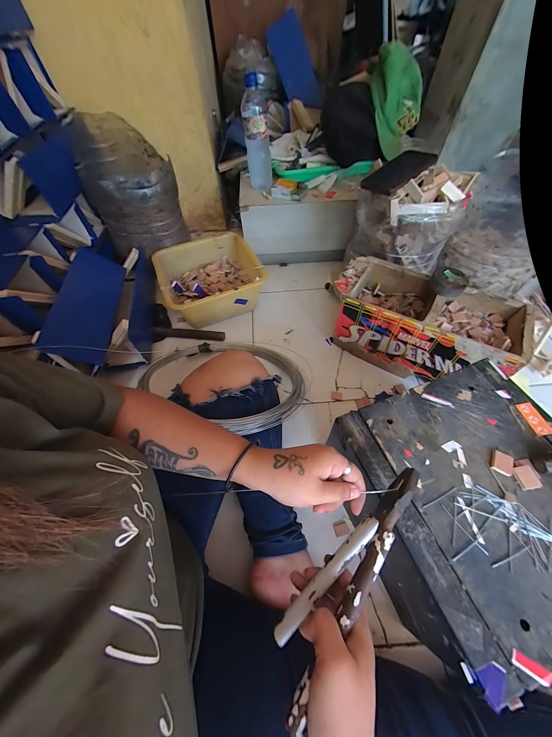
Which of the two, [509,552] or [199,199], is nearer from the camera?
[509,552]

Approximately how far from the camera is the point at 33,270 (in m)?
0.544

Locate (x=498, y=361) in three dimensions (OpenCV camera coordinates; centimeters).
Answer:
(40.5, -1.2, 45.5)

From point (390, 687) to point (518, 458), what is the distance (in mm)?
297

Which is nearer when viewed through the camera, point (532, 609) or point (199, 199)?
point (532, 609)

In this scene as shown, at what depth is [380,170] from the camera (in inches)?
22.13

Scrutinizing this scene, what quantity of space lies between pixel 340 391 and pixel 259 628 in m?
0.439

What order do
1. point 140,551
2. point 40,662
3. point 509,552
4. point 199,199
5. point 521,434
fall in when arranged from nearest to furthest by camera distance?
1. point 40,662
2. point 140,551
3. point 509,552
4. point 521,434
5. point 199,199

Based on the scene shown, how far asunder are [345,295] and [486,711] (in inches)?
24.13

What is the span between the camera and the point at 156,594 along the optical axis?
0.580ft

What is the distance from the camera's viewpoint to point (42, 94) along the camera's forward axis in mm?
588

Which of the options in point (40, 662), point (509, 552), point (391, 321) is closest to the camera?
point (40, 662)

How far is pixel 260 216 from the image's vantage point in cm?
72.3

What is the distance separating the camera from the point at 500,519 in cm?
28.0

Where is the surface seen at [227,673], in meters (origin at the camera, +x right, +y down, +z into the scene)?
(-0.055, 0.341, 0.279)

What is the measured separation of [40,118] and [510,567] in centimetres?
115.7

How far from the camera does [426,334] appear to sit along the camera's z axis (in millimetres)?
494

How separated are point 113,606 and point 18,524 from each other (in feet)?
0.244

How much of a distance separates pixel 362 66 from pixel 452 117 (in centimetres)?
36.5

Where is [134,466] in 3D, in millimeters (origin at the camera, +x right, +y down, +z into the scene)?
(-122, 85, 215)

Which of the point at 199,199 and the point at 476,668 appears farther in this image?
the point at 199,199

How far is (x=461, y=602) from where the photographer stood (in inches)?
9.67

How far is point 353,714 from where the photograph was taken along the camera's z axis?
162 millimetres
